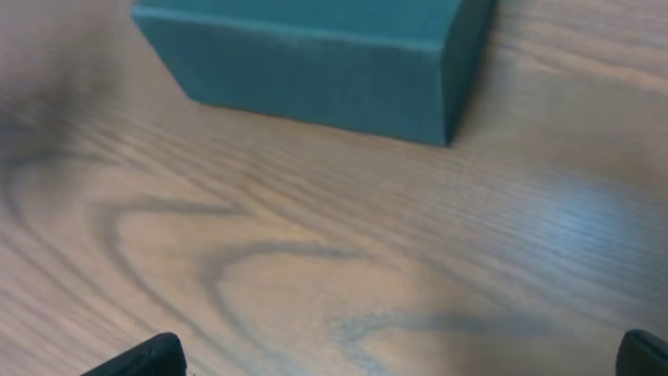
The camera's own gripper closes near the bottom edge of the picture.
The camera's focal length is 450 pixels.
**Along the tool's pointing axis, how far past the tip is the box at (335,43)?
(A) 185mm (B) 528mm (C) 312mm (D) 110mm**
(A) 185mm

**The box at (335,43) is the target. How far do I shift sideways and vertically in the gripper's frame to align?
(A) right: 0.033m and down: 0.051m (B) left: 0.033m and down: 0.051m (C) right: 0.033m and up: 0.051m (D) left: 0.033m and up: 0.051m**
(D) left: 0.033m and up: 0.051m

